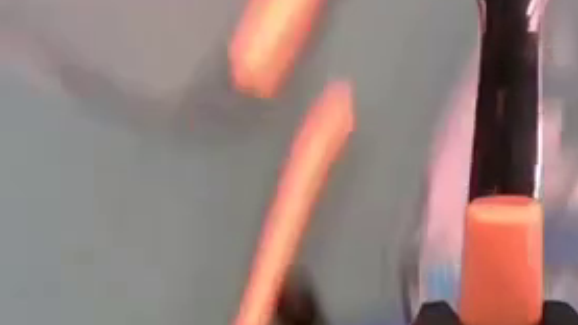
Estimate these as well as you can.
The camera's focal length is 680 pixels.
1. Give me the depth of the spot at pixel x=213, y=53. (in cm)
30.1 cm.
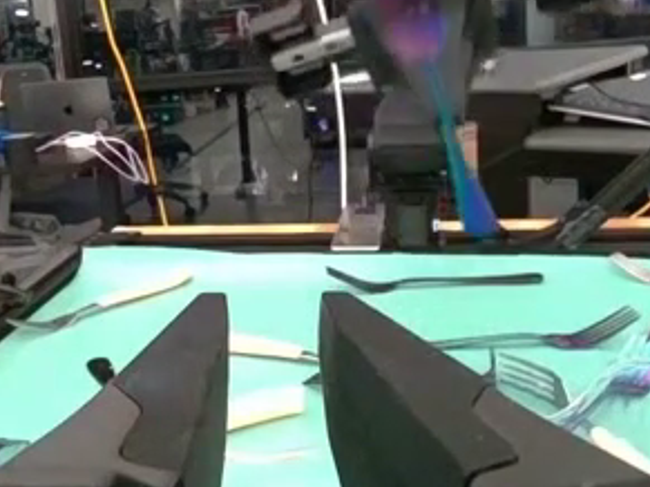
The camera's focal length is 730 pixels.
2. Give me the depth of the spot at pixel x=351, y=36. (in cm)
39.6 cm.
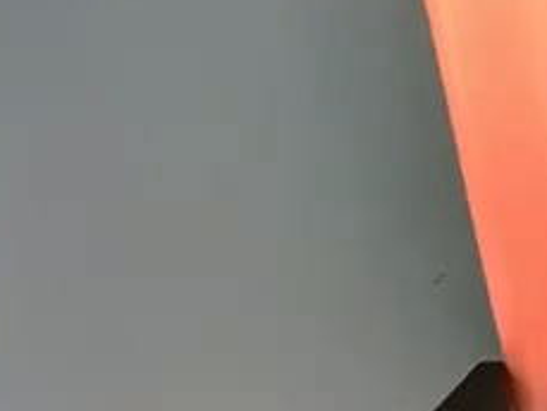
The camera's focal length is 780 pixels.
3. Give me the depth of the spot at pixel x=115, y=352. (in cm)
12.2 cm.
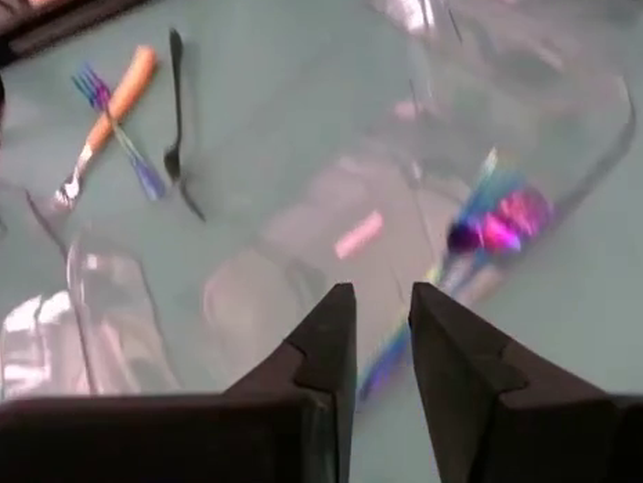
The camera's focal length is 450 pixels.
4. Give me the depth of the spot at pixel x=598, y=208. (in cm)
26.9 cm.
